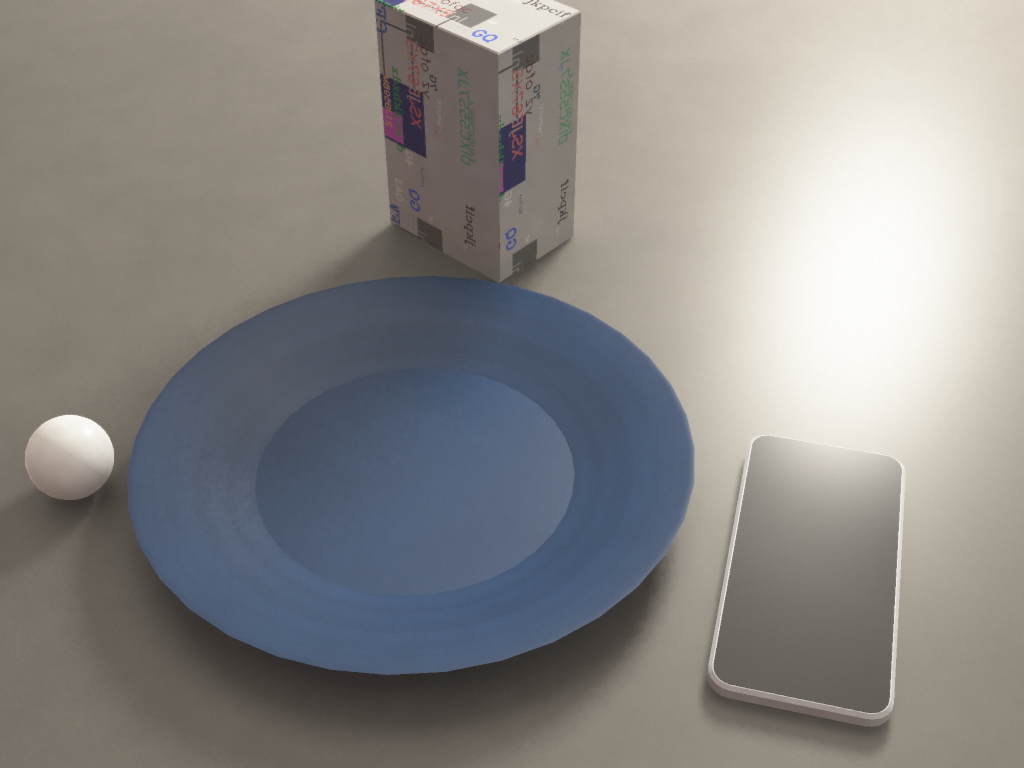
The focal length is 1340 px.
**Question:** What distance separates pixel x=220, y=10 from the camera? Round it.
**Answer:** About 102 cm.

**Question:** Which one's further back, the box at x=481, y=125 or the phone at x=812, y=582?
**Answer:** The box.

**Question:** Camera distance of the ball at x=69, y=457? Round it.
**Answer:** About 61 cm.

**Question:** Estimate the extra distance from the camera to the plate at x=411, y=475 compared with pixel x=86, y=681. Round it.
**Answer:** About 8 cm.

**Question:** From where this photo was taken, how far away is pixel x=795, y=676? Round it.
**Answer:** About 55 cm.

